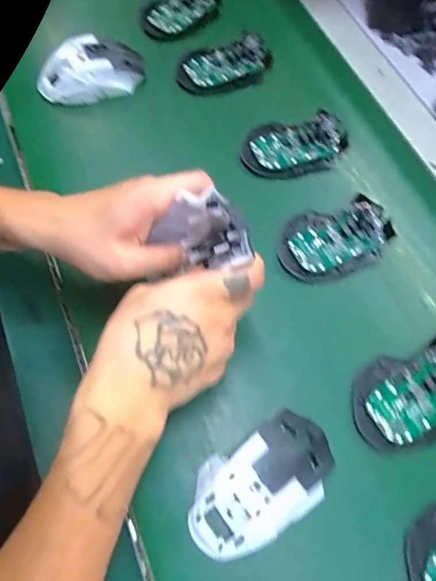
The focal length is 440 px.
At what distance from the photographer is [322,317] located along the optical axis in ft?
1.300

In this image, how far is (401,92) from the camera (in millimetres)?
538

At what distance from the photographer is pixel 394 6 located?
598 millimetres

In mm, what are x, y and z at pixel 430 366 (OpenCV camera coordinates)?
(178, 63, 367)

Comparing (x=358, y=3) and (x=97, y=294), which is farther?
(x=358, y=3)

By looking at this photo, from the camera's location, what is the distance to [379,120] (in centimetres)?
52.3

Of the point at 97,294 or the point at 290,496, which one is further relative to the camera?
the point at 97,294

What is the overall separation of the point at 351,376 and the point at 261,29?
452 millimetres

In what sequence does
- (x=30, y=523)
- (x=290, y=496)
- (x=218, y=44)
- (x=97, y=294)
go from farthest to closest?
1. (x=218, y=44)
2. (x=97, y=294)
3. (x=290, y=496)
4. (x=30, y=523)

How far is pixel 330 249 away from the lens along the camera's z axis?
16.44 inches

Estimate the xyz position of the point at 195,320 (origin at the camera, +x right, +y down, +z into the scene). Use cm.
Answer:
(-1.4, 1.9, 27.5)

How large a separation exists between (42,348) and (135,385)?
0.469 ft

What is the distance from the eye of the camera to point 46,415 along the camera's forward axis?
1.130ft

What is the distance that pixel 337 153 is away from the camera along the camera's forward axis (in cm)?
47.9

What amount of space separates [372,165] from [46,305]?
366mm

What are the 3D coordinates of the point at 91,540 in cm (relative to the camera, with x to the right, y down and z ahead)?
(-6.9, 13.6, 23.9)

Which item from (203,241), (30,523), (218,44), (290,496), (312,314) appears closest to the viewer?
(30,523)

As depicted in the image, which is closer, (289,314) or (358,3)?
(289,314)

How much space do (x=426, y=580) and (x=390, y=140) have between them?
432mm

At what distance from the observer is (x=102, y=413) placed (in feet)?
0.817

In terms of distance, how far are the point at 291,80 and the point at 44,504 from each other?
20.89 inches

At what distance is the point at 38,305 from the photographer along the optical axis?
376 millimetres

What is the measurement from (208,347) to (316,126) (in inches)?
12.29
